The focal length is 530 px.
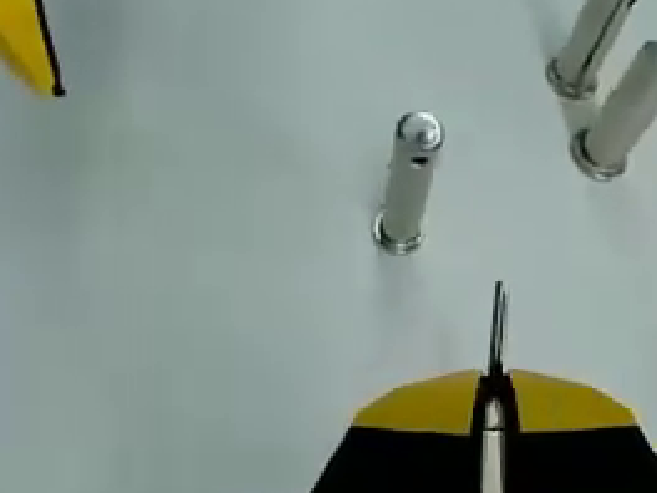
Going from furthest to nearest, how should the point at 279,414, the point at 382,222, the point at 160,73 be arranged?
the point at 160,73, the point at 382,222, the point at 279,414

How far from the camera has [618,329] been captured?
0.18 m

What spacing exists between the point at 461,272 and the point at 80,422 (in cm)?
15.0

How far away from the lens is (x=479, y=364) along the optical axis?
6.82 inches

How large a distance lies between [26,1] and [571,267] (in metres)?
0.20

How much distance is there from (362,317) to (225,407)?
0.06m

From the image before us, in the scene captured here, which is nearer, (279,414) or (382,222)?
(279,414)

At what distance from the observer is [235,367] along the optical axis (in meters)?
0.17

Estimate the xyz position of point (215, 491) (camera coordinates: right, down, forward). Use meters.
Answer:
(-0.041, 0.080, 0.157)

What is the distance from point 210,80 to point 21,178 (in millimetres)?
98

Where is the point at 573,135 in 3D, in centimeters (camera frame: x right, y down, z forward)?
(10.8, -4.8, 21.1)

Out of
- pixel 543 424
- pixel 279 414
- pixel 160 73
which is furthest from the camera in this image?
pixel 160 73

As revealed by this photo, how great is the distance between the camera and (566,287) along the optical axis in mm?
184

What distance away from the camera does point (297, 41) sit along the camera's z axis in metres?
0.23

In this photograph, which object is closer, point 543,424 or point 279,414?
point 543,424

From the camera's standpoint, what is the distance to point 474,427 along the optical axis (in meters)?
0.09

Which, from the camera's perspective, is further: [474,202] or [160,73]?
[160,73]

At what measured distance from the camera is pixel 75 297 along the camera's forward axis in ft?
0.60

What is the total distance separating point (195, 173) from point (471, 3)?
0.17 meters

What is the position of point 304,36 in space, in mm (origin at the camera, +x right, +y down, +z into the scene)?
(-14, -97, 234)

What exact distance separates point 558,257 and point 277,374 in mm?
113

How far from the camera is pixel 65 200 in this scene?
0.650 feet

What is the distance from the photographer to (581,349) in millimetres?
174
